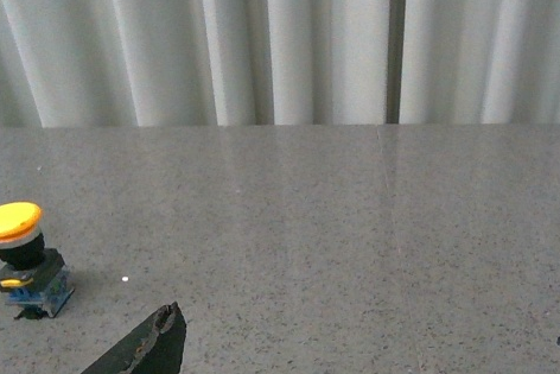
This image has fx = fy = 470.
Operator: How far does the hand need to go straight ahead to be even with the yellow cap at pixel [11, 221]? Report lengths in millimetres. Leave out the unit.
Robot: 173
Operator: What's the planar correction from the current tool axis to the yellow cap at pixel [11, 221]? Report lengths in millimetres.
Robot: left by 203; down by 83
